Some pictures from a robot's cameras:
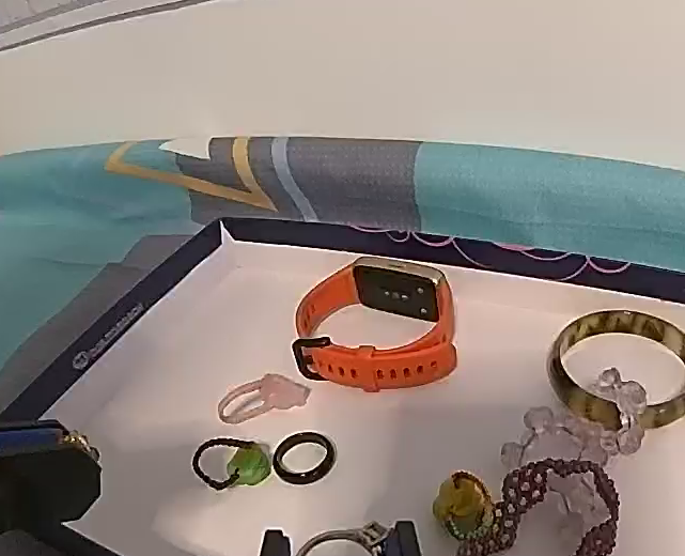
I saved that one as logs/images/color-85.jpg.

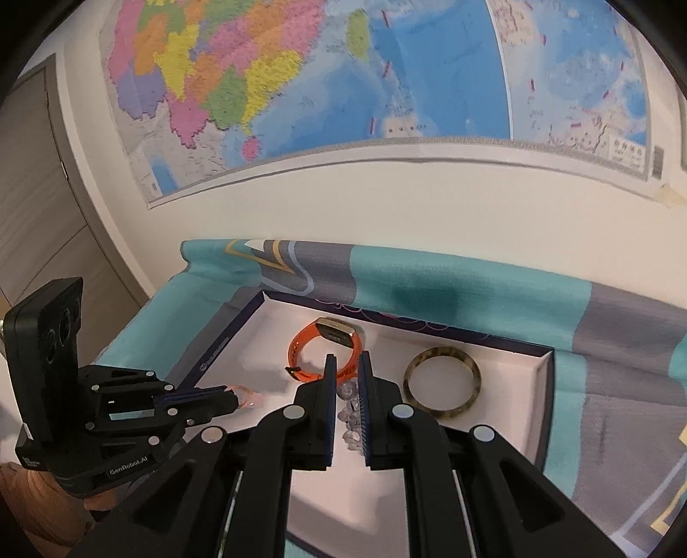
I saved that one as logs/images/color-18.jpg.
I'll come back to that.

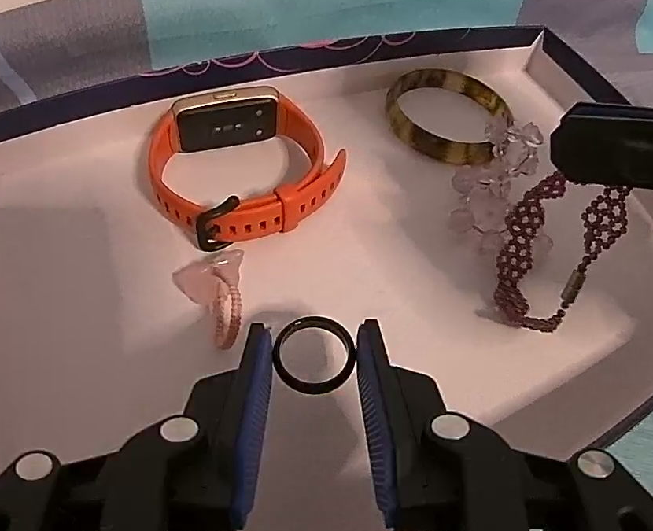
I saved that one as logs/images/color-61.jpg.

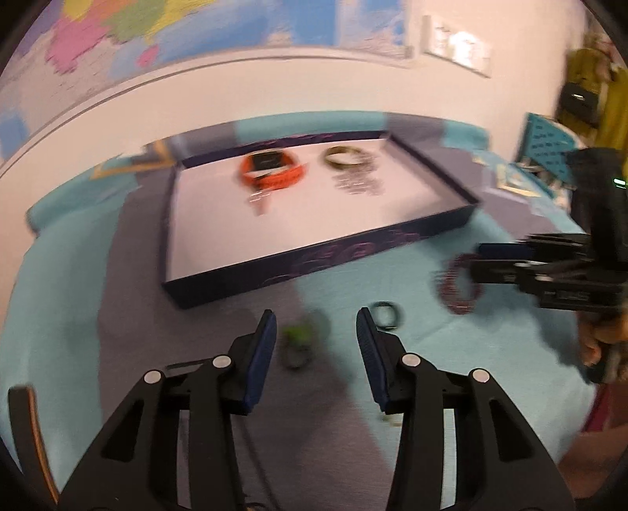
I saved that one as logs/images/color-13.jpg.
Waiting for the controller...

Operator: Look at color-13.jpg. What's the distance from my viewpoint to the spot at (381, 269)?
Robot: approx. 0.185 m
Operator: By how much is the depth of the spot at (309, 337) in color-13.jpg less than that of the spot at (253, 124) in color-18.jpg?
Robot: 0.096 m
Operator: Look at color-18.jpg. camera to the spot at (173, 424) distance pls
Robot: approx. 0.120 m
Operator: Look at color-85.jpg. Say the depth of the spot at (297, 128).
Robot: approx. 0.393 m
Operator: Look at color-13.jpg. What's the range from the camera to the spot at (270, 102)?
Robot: approx. 0.304 m
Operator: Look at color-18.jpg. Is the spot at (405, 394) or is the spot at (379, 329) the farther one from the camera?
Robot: the spot at (379, 329)
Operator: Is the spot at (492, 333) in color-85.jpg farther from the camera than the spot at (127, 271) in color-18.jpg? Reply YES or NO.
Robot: NO
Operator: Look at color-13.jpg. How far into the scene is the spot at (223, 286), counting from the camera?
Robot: approx. 0.151 m
